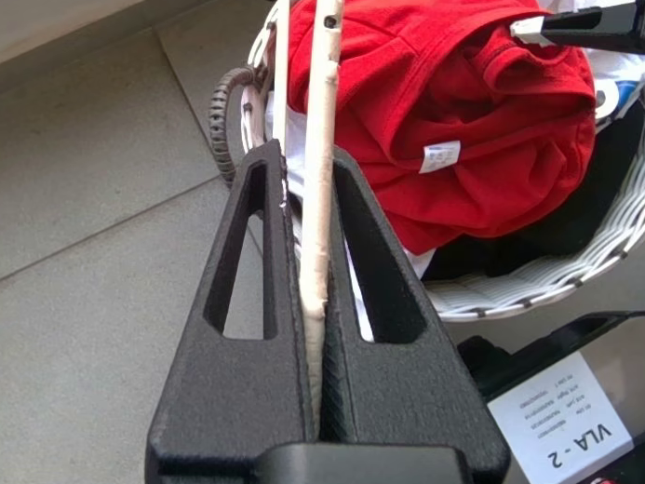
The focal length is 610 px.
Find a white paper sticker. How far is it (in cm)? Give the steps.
Position in the image: (562, 436)
Edges: (531, 377), (589, 475)
Size in pixels = √((589 − 531)² + (475 − 377)²) = 114 px
Real size ≈ 9.8 cm
Distance = focal length × real size ÷ size in pixels = 610 × 9.8 ÷ 114 = 52.4 cm
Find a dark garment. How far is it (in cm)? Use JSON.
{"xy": [584, 206], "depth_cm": 53.5}
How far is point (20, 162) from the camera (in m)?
0.855
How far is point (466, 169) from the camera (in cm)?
49.4
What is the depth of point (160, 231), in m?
0.852
